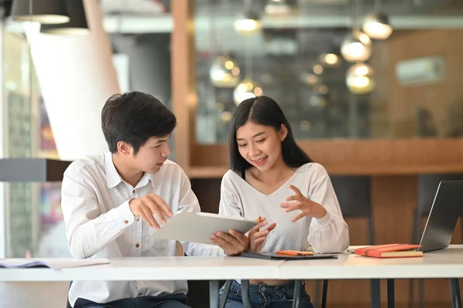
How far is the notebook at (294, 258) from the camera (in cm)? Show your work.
Endpoints: (239, 255), (337, 257)
True size: about 25.0 cm
Size in the image = sqrt((337 - 239)^2 + (257 - 255)^2) = 98 px
Focal length: about 720 px
Distance from the camera = focal length * true size / size in the image = 720 * 25.0 / 98 = 183.7 cm
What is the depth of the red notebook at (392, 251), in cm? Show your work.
Endpoints: (353, 253), (421, 251)
True size: about 17.8 cm
Size in the image = sqrt((421 - 353)^2 + (253 - 251)^2) = 68 px
Distance from the camera = focal length * true size / size in the image = 720 * 17.8 / 68 = 188.5 cm
